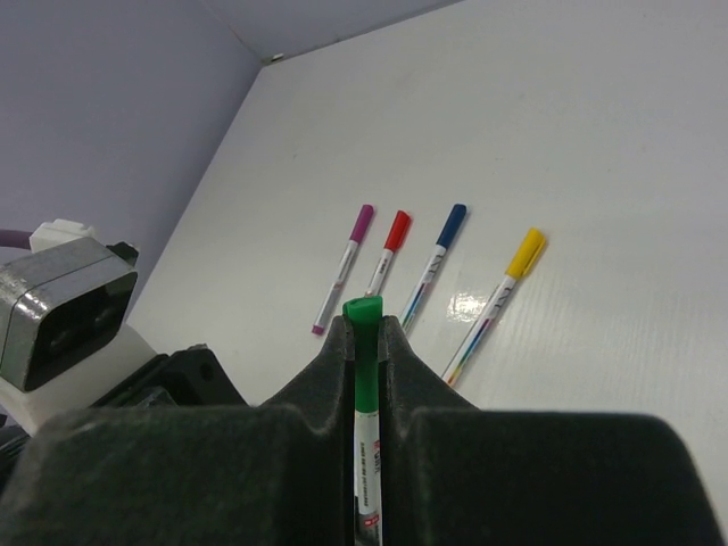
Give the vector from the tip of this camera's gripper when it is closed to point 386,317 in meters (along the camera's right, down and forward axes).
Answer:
(0.006, -0.003, -0.008)

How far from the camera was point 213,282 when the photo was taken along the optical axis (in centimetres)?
58.8

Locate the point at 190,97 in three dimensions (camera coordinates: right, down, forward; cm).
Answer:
(-30.7, -30.8, 75.1)

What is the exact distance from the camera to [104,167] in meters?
0.67

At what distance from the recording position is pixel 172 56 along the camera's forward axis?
2.365ft

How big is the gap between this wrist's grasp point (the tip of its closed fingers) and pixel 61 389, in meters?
0.12

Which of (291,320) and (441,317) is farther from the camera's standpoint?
(291,320)

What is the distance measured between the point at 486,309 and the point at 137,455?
0.32m

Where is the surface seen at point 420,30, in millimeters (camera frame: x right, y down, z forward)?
(61, -313, 558)

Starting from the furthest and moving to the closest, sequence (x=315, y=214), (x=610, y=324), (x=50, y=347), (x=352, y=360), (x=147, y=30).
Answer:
(x=147, y=30) > (x=315, y=214) > (x=610, y=324) > (x=50, y=347) > (x=352, y=360)

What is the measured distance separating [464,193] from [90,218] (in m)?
0.57

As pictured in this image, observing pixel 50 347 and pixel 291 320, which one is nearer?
pixel 50 347

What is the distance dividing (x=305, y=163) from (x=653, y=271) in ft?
1.40

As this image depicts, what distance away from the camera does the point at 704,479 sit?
8.96 inches

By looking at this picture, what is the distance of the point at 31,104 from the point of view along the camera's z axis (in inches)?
23.42

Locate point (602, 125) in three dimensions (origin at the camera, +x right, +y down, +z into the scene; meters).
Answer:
(0.183, -0.122, 0.351)

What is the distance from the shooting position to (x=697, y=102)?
31.3cm

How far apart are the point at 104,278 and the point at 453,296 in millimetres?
264

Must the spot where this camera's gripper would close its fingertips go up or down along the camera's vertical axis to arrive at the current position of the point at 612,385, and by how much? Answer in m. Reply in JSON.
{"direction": "down", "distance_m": 0.049}

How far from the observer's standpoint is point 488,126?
0.42m

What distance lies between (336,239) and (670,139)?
30.6 centimetres

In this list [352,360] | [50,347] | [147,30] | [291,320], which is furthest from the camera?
[147,30]

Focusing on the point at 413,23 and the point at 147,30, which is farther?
the point at 147,30

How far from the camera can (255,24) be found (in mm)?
754

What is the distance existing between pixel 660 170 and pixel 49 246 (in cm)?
35.9

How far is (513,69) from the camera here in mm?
433

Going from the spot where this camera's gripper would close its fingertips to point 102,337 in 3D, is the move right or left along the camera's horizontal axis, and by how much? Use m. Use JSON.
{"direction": "left", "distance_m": 0.105}
